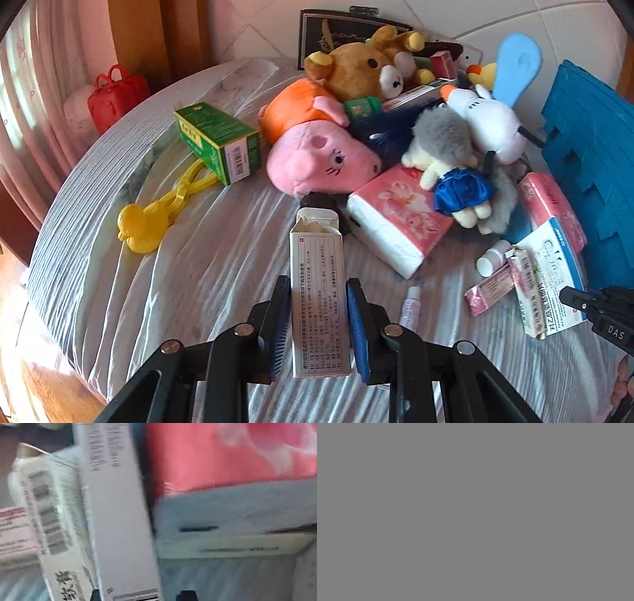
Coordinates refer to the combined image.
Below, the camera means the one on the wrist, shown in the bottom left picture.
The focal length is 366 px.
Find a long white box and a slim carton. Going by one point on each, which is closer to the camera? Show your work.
Long white box: at (134, 575), depth ≈ 10.1 cm
Slim carton: at (63, 569), depth ≈ 14.4 cm
Comparison: 10.1 < 14.4
Answer: long white box
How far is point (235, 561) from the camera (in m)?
0.180
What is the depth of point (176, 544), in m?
0.162
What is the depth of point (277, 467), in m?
0.107
